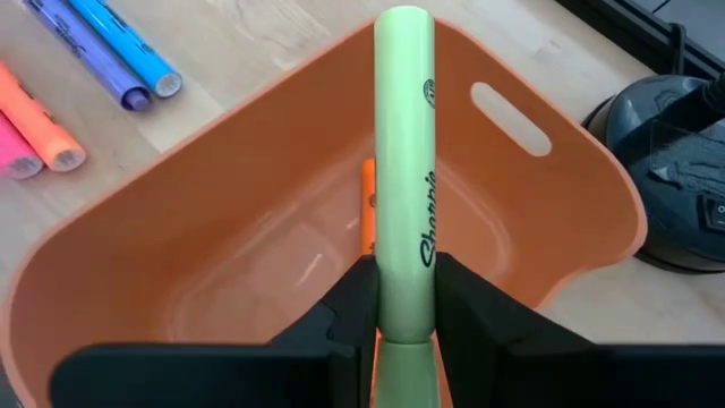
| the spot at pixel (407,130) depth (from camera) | 10 centimetres. |
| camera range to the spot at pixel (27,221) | 20 centimetres. |
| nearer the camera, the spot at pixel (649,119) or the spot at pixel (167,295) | The spot at pixel (167,295). |
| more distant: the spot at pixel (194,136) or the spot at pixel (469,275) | The spot at pixel (194,136). |
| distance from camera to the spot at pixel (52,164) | 20 centimetres. |
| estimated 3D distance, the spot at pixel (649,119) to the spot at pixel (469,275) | 22 centimetres. |
